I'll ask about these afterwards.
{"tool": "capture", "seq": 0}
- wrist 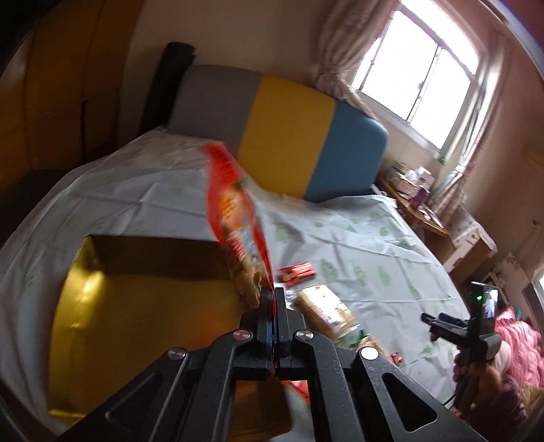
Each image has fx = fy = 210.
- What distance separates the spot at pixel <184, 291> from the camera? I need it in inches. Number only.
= 11.1
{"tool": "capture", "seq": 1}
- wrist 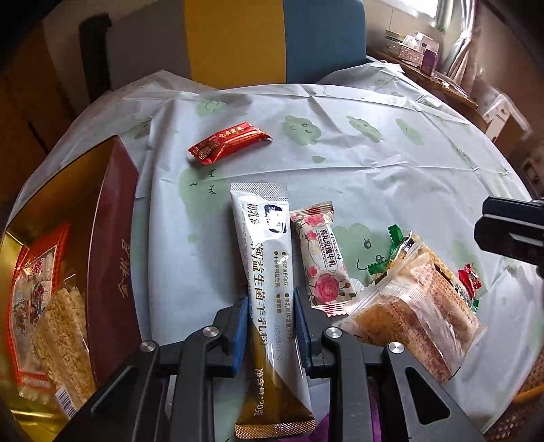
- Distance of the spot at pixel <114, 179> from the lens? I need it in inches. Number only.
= 4.8
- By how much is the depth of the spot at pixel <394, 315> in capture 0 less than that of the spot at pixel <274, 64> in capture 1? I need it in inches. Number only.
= 8.4
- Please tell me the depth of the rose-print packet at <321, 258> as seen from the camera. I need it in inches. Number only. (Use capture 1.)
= 4.8
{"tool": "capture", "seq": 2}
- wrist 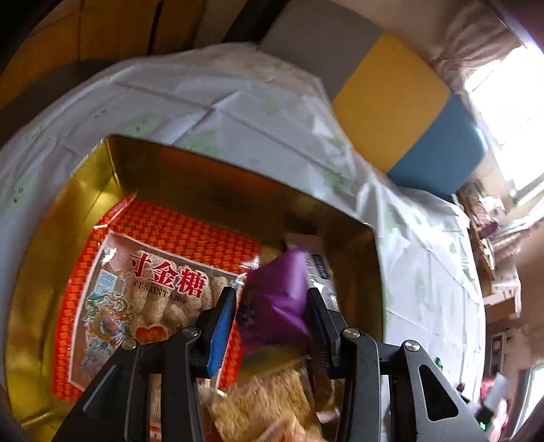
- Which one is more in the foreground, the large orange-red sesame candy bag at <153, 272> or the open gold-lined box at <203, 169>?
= large orange-red sesame candy bag
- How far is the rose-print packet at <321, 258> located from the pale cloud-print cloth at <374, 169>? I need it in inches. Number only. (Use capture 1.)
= 5.0
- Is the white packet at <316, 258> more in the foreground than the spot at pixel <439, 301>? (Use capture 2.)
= Yes
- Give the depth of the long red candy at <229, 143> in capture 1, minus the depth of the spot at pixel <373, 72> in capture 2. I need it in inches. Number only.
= -13.2
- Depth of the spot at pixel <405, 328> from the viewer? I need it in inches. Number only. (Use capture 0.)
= 14.4
